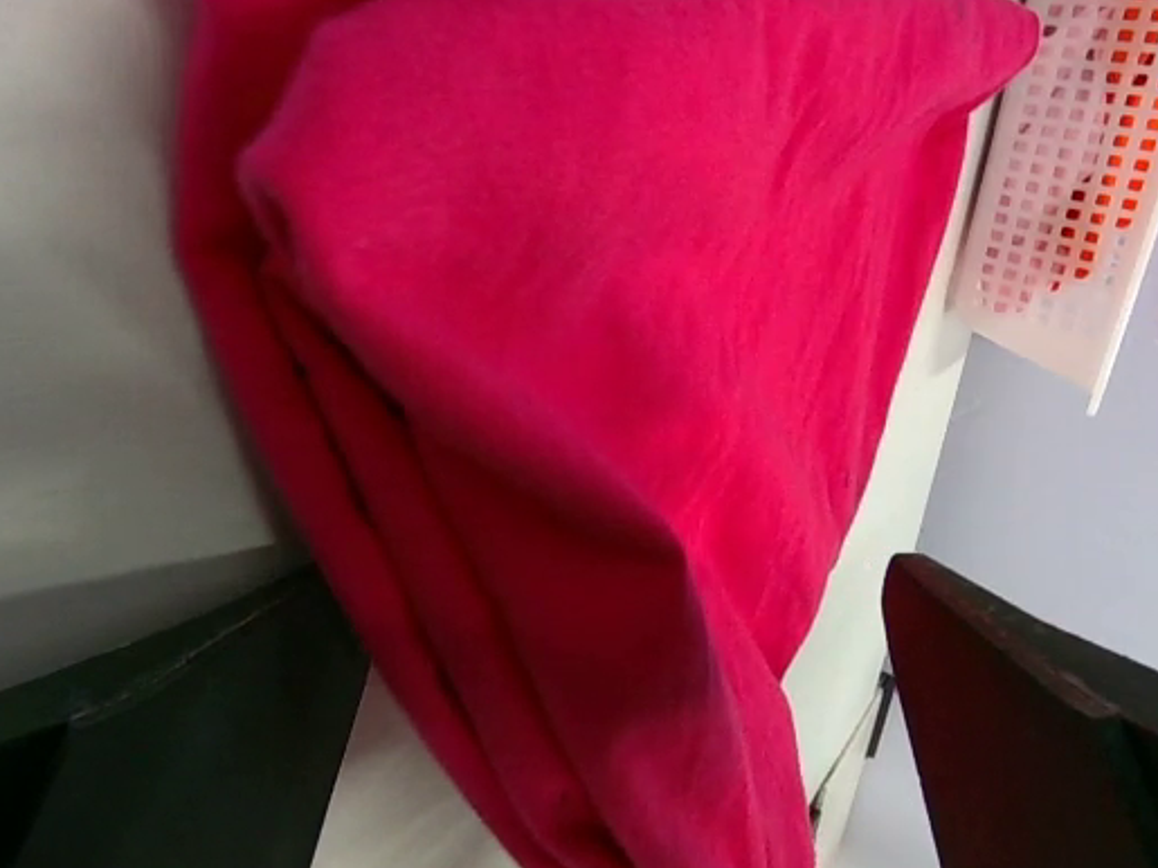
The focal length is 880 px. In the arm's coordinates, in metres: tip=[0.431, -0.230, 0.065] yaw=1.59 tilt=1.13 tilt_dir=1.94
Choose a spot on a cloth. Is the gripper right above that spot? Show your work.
Cloth: pixel (563, 205)
Where the gripper would land: (449, 507)
Gap right in the image ≈ 0.001 m
Gap up in the image ≈ 0.059 m
Image right, in the arm's axes = (cos(yaw), sin(yaw)) = (cos(1.59), sin(1.59)) = (-0.019, 1.000)
Image up, in the arm's axes = (-sin(yaw), cos(yaw)) = (-1.000, -0.019)
Move = gap right × image right + gap up × image up = 0.001 × (-0.019, 1.000) + 0.059 × (-1.000, -0.019) = (-0.059, 0.000) m
Goal = tip + move = (0.431, -0.230) + (-0.059, 0.000) = (0.372, -0.230) m
Length of the move = √((-0.059)² + 0.000²) = 0.059 m
Lined up (within 0.02 m)? 0.059 ≥ 0.02, so no
